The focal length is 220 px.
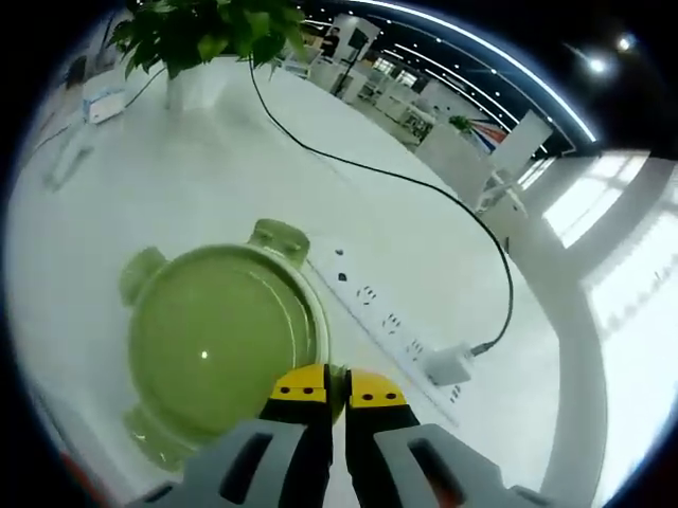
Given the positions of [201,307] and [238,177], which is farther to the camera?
[238,177]

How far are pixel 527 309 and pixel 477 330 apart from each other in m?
0.340

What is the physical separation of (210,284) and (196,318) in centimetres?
2.7

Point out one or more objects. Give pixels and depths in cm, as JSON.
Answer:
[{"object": "lid", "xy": [217, 337], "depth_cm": 12.1}, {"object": "white power strip", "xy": [387, 327], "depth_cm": 23.5}]

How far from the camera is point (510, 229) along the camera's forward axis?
2073mm

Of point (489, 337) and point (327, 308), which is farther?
point (489, 337)

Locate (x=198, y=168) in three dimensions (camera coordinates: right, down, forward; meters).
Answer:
(-0.206, -0.127, 0.233)

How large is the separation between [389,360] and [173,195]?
30.8cm

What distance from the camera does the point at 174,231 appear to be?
0.176m

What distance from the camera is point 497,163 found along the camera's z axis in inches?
136.00

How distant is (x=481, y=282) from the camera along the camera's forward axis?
0.406 metres

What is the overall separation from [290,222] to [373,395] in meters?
0.218

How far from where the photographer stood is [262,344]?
0.126 meters

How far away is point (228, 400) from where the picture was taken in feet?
0.326

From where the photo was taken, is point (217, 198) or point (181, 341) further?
point (217, 198)

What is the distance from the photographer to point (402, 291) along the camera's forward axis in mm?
277

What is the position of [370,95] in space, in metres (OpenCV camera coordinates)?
(0.381, -3.263, 3.498)

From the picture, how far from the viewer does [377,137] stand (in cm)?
62.1
